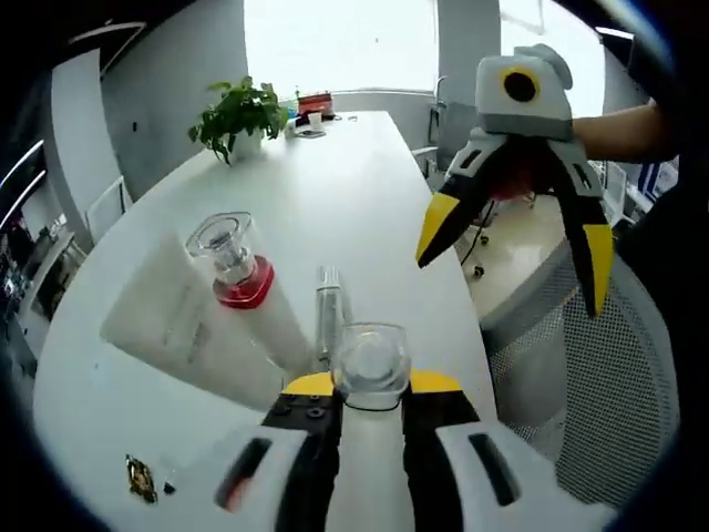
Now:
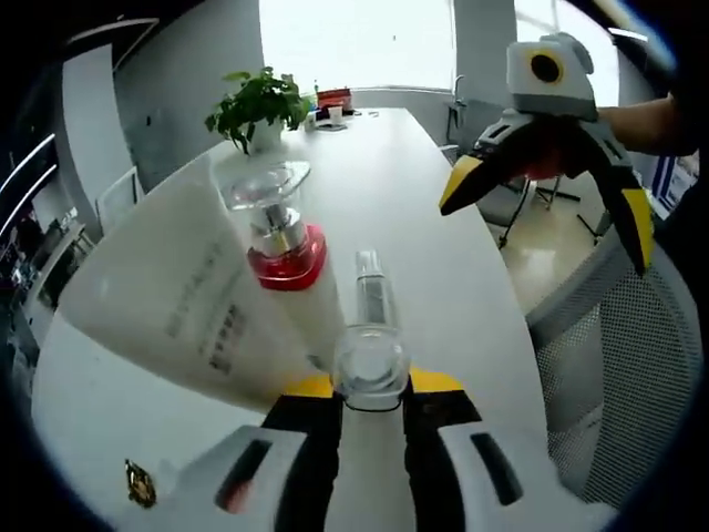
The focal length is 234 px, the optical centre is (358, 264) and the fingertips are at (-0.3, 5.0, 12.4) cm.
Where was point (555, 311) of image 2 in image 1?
[509, 316]
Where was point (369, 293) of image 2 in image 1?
[327, 302]
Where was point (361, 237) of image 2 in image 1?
[333, 246]
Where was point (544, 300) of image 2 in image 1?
[499, 306]
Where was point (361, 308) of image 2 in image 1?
[319, 316]
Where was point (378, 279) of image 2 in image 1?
[334, 290]
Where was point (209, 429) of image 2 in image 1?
[202, 424]
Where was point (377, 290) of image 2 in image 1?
[332, 301]
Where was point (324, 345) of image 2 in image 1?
[280, 350]
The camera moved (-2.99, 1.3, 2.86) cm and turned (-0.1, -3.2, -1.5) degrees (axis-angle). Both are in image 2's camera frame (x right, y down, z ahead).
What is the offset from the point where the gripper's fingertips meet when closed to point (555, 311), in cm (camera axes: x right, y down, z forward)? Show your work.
In image 1: (509, 316)
Lens distortion: too large to triangulate
Estimated depth ≈ 17.8 cm
Right of the camera ≈ 20.9 cm
Down from the camera ≈ 5.0 cm
Offset = (right, down, depth) - fingertips = (20.9, 5.0, 17.8) - (-0.3, 5.0, 12.4) = (21.2, 0.0, 5.4) cm
Between the fingers? no
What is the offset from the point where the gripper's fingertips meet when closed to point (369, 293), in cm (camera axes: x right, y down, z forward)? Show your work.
In image 1: (327, 302)
Lens distortion: small
Corrected for the turn = (327, 302) rotated by (0.1, 3.2, 1.5) degrees = (339, 301)
Disparity in x = 339 - 369 = -30 px
Pixels from centre = 339 - 358 = -19 px
Depth = (focal length · move right - pixels from centre · move ahead) / disparity = (234 · (-2.99) - (-19) · 2.86) / (-30) = (-699.66 - (-54.34)) / (-30) = -645.32 / (-30) = 21.5 cm
Right of the camera = (x - centre x) · depth / focal length = (369 - 358) · 21.5 / 234 = 1.0 cm
Down from the camera = (y - centre y) · depth / focal length = (293 - 264) · 21.5 / 234 = 2.7 cm
Offset = (right, down, depth) - fingertips = (1.0, 2.7, 21.5) - (-0.3, 5.0, 12.4) = (1.3, -2.3, 9.1) cm
Between the fingers? no
